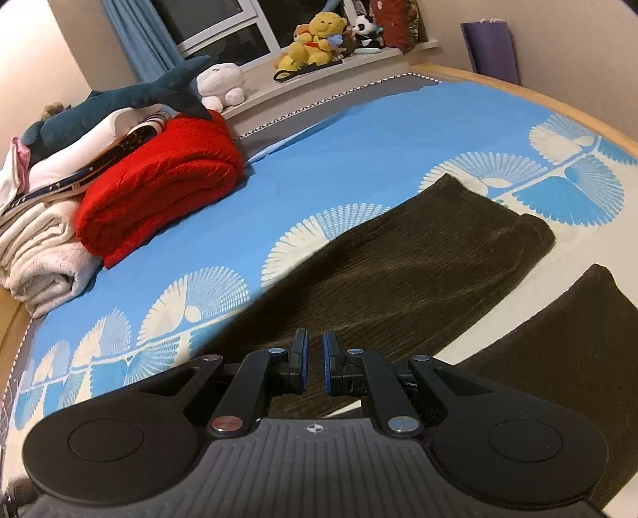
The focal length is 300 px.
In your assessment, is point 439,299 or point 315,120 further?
point 315,120

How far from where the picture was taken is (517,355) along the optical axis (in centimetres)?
25.6

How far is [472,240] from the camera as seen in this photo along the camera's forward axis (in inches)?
15.29

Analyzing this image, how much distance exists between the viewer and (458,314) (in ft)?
1.069

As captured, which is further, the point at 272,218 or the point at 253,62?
the point at 253,62

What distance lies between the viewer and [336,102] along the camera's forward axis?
104.5 centimetres

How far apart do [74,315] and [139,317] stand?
0.435 metres

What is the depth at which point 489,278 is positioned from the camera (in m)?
0.337

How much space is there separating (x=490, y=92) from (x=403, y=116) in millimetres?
299

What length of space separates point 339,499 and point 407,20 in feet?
4.660

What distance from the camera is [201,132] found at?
754mm

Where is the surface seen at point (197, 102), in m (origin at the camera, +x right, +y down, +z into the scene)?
(-0.384, -0.530, 0.789)

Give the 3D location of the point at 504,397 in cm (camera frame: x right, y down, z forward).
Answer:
(4.8, 3.3, 6.1)

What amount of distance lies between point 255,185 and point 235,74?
0.707 meters

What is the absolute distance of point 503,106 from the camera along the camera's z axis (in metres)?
0.602

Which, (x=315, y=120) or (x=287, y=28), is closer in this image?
(x=315, y=120)

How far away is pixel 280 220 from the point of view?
0.607 meters

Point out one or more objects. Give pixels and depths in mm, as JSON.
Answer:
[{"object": "folded red blanket", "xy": [160, 179], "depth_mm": 687}, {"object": "plush shark", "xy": [120, 104], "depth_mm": 691}]
